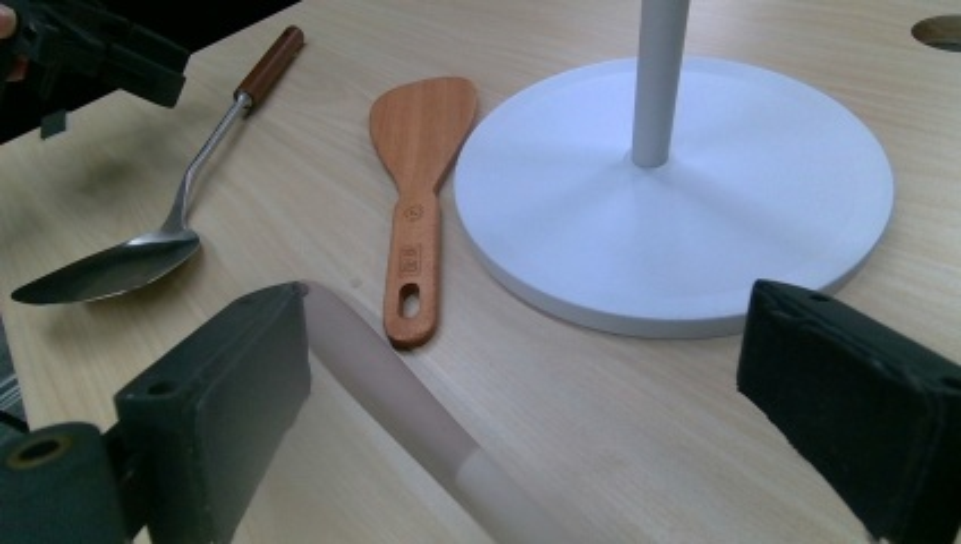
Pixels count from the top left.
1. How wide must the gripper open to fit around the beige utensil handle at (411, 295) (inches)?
1.0 inches
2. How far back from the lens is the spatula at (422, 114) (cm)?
32.3 centimetres
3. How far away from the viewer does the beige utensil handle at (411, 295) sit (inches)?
9.0 inches
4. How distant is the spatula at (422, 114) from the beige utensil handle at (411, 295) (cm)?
14.9 centimetres
